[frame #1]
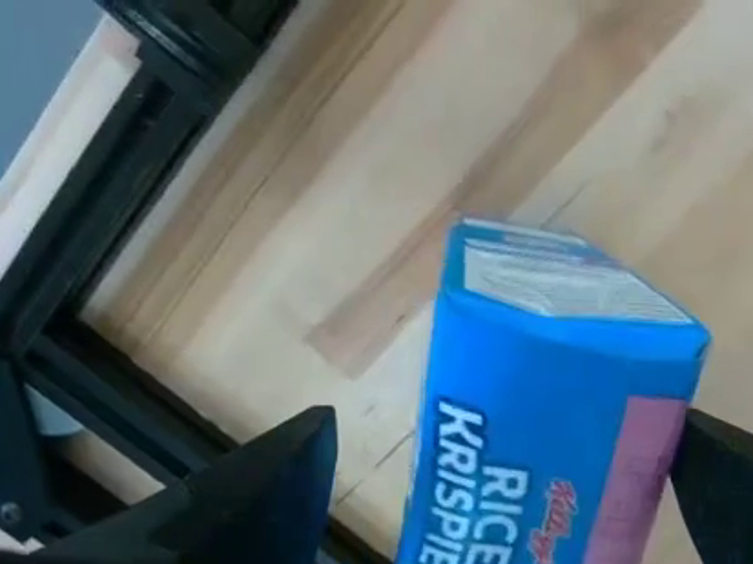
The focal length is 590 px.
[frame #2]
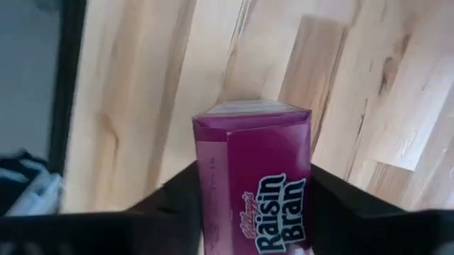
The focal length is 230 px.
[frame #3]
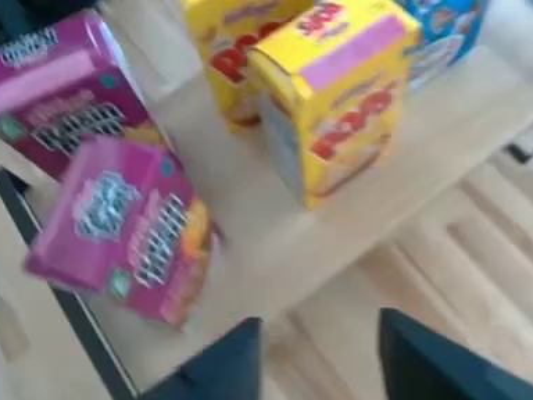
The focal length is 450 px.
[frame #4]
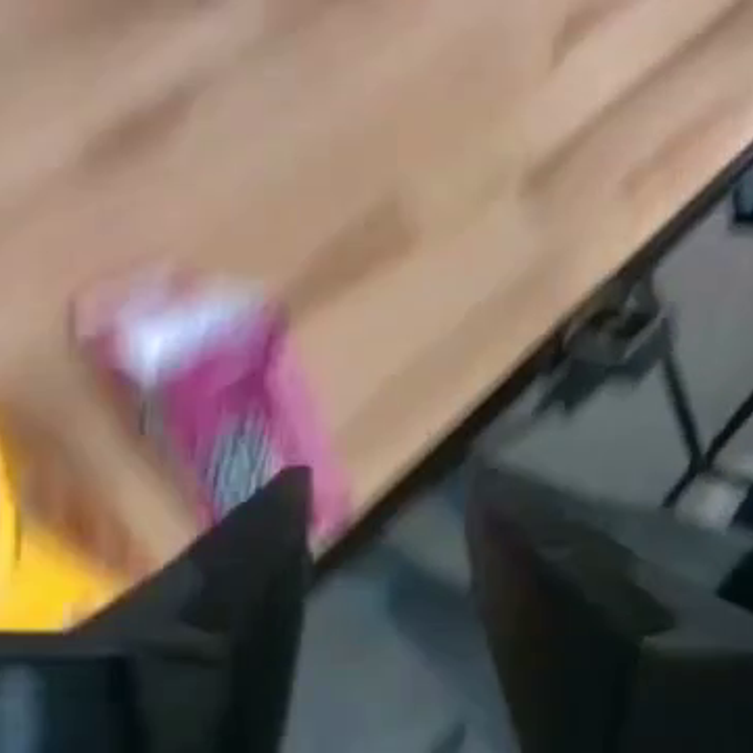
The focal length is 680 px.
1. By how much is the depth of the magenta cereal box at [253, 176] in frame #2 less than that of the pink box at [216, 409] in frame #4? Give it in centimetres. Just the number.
10.6
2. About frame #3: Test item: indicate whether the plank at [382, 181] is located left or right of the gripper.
right
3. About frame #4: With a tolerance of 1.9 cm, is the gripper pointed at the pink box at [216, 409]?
No
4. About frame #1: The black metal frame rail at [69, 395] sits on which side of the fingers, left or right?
left
